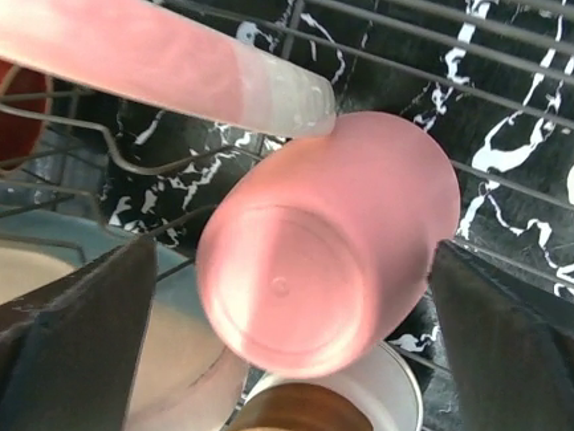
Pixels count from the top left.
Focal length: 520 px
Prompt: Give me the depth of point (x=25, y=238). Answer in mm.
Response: 239 millimeters

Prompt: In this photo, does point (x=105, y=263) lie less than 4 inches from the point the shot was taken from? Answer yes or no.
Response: no

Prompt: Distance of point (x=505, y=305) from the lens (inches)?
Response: 3.7 inches

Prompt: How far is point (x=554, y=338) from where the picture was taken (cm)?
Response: 7.9 centimeters

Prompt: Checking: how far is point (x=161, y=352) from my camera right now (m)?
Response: 0.179 meters

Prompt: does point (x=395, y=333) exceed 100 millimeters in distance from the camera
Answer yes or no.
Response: yes

